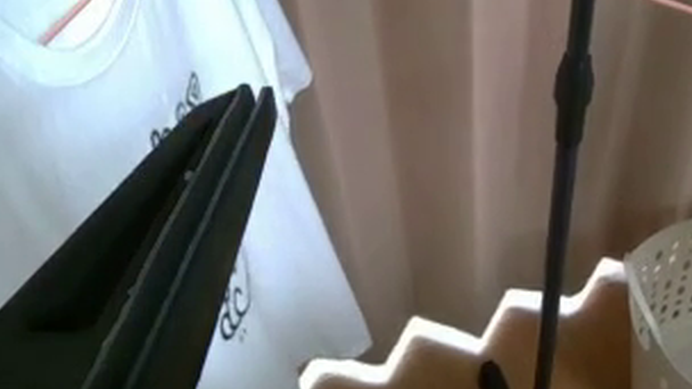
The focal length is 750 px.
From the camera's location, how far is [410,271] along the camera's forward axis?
1.30 meters

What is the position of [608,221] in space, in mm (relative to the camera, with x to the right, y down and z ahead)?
(476, 51, 1308)

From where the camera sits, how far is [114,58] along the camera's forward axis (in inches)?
21.04

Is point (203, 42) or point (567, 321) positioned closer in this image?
point (203, 42)

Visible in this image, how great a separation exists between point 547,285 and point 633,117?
0.42 m

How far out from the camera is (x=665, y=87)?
1086mm

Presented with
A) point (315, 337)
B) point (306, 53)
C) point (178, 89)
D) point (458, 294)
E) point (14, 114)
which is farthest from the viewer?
point (458, 294)

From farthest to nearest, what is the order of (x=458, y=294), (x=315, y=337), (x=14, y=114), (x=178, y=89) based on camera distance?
(x=458, y=294), (x=315, y=337), (x=178, y=89), (x=14, y=114)

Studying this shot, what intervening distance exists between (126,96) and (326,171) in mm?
468

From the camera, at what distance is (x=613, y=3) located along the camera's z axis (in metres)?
0.94

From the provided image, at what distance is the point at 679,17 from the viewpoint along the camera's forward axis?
3.222ft

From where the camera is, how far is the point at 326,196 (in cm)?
103.2

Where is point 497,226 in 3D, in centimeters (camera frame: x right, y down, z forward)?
(25.3, 5.3, 123.4)

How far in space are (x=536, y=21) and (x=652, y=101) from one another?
281 mm

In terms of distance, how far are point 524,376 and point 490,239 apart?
298mm

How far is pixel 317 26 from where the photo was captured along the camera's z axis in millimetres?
844

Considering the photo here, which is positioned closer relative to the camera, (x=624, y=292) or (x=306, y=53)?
(x=306, y=53)

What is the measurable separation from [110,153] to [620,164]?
903 mm

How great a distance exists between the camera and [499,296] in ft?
4.56

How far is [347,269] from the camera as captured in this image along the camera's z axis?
1156mm

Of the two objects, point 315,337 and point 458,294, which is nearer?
point 315,337

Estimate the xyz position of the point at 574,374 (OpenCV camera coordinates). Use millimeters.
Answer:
(418, 330, 1344)

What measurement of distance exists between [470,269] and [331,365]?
353 mm
